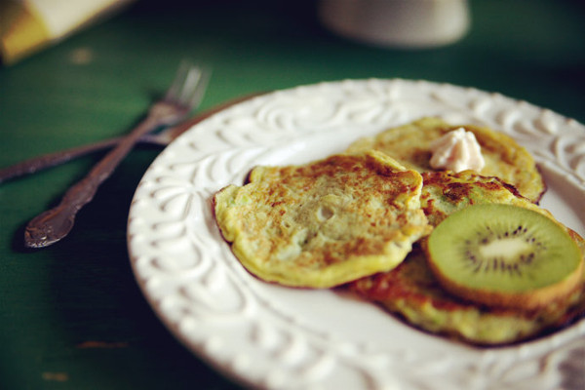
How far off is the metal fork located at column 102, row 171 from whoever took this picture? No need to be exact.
13 inches from the camera.
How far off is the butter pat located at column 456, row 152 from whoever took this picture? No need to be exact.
12 inches from the camera.
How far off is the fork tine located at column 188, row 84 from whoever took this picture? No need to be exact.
16 inches from the camera.
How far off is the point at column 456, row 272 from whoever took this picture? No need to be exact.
10 inches from the camera.
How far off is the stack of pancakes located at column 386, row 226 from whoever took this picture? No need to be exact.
10 inches from the camera.
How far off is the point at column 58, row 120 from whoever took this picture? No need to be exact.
15 inches from the camera.
